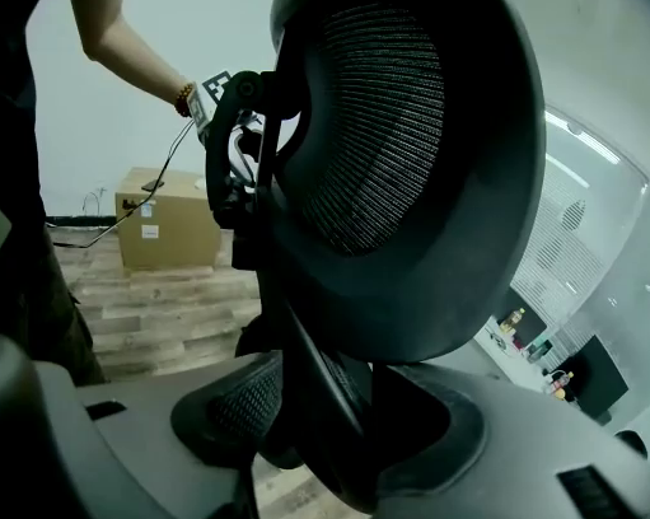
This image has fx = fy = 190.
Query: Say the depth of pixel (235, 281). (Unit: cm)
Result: Approx. 137.3 cm.
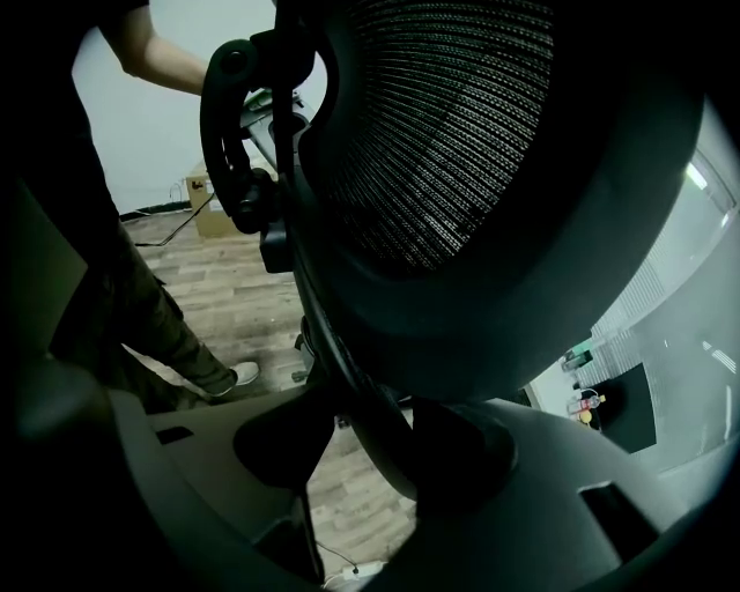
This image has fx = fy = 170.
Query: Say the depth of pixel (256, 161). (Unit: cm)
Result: Approx. 101.8 cm.
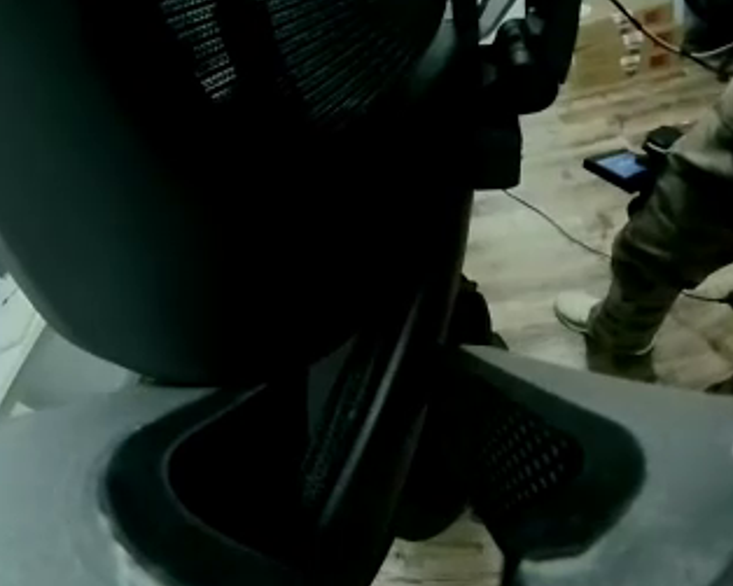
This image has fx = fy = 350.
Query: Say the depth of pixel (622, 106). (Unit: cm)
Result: Approx. 137.4 cm.
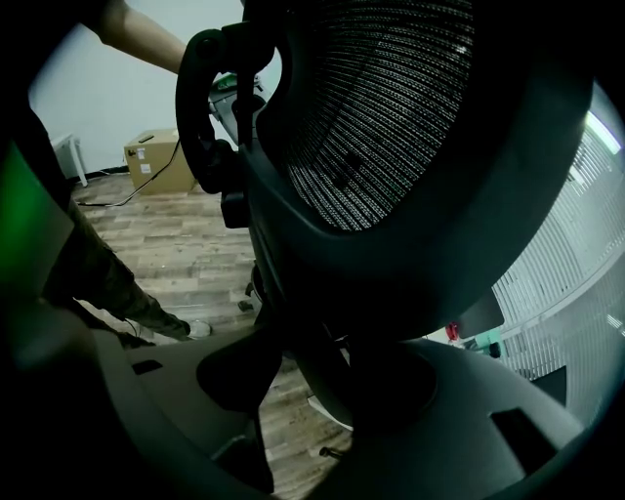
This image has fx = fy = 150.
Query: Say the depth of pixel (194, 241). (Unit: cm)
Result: Approx. 101.1 cm.
